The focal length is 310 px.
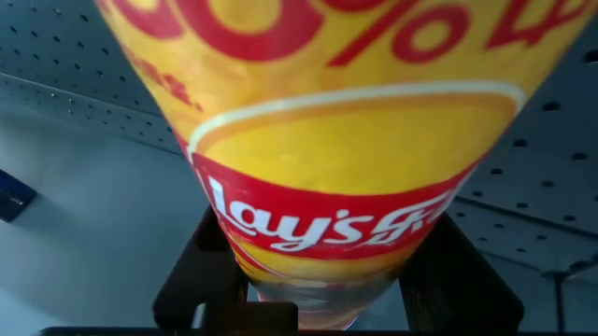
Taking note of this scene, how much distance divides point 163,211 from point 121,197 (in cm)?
5.4

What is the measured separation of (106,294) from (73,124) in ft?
0.80

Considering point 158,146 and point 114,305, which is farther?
point 158,146

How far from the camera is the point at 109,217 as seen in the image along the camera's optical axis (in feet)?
1.01

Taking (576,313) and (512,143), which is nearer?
(512,143)

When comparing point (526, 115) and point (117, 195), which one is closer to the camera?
point (526, 115)

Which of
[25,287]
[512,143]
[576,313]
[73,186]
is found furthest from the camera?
[73,186]

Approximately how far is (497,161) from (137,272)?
28.5 centimetres

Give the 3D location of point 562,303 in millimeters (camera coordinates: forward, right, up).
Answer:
(224, 195, -101)

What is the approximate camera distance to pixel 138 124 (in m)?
0.32

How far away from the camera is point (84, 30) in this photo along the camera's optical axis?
22.3 cm

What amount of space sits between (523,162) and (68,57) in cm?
34.6

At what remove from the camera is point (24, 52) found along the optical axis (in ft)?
0.98

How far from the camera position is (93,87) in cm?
29.3

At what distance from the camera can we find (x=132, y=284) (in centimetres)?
26.3

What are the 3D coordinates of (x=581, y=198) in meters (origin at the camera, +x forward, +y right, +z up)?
(0.154, 0.144, -0.016)

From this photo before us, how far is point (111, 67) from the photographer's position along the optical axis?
9.82 inches

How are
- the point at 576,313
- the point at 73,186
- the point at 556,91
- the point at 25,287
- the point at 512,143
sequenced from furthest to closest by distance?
the point at 73,186 → the point at 25,287 → the point at 576,313 → the point at 512,143 → the point at 556,91

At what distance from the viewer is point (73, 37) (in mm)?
238

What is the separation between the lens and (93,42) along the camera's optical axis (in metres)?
0.23

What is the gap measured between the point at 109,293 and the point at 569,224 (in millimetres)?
338

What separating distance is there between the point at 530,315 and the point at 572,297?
1.43 inches

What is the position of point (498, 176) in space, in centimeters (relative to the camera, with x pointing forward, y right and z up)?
(16.3, 10.7, -0.5)
